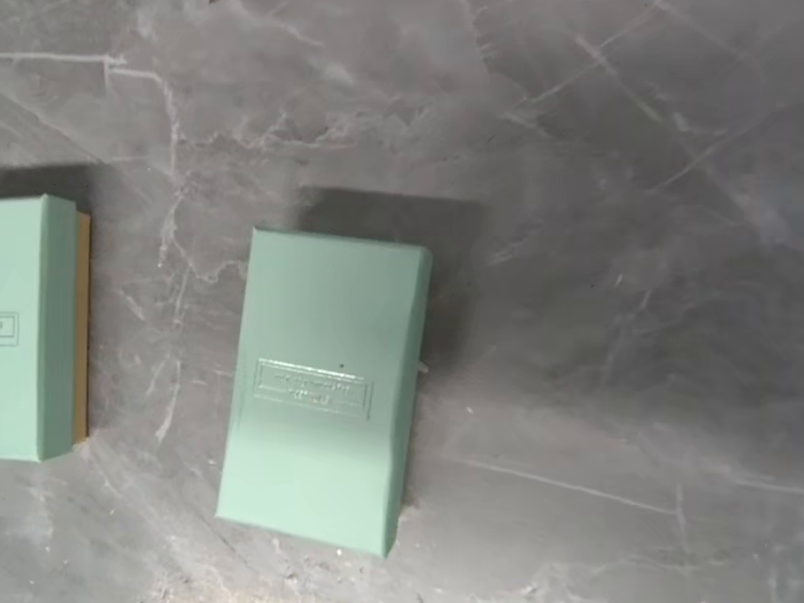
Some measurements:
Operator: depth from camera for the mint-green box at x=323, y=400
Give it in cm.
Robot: Close to 18.3 centimeters.
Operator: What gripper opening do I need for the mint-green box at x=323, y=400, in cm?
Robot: Best guess: 5.1 centimeters.
